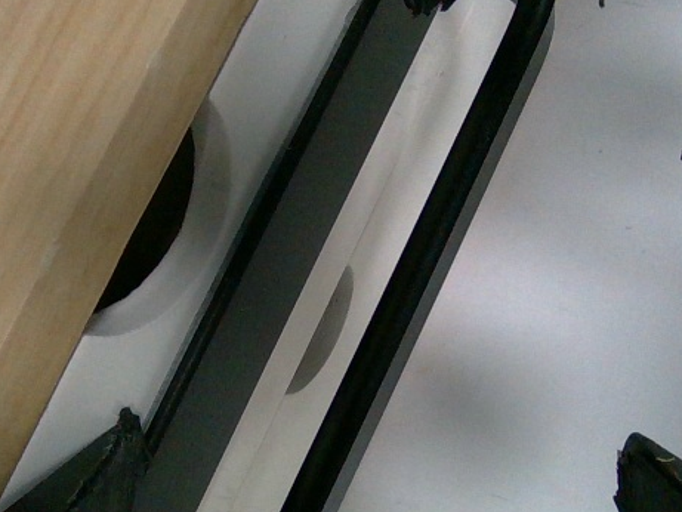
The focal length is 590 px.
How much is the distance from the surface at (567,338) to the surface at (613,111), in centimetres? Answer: 9.8 centimetres
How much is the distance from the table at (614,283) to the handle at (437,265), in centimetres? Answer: 15.0 centimetres
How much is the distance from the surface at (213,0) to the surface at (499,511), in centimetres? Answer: 19.9 centimetres
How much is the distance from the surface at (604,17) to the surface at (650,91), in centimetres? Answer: 4.1 centimetres
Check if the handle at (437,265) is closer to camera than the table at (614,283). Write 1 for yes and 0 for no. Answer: 1
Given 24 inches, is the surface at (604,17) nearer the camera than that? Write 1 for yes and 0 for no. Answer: 1
